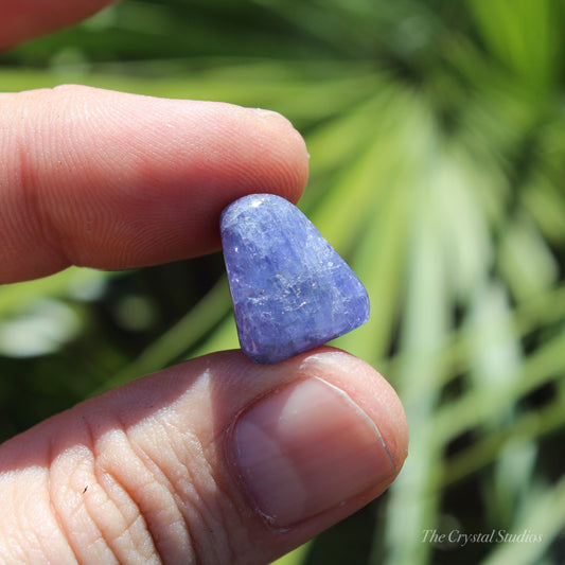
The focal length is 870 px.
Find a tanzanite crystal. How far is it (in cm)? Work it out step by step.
Location: (286, 281)
Edge pixels: (242, 198), (320, 345)
Size in the image = √((320 - 242)² + (345 - 198)²) = 166 px
True size ≈ 1.6 cm
Depth = focal length · true size / size in the image = 870 · 1.6 / 166 = 8.4 cm
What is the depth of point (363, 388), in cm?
8.5
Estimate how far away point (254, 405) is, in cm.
8.4
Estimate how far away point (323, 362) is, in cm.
8.6
